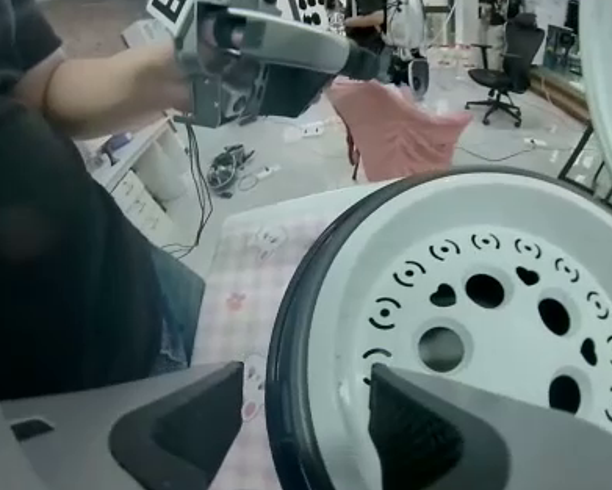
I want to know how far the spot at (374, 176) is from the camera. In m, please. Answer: 1.292 m
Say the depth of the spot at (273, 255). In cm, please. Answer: 45.4 cm
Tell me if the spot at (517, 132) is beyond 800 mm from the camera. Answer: yes
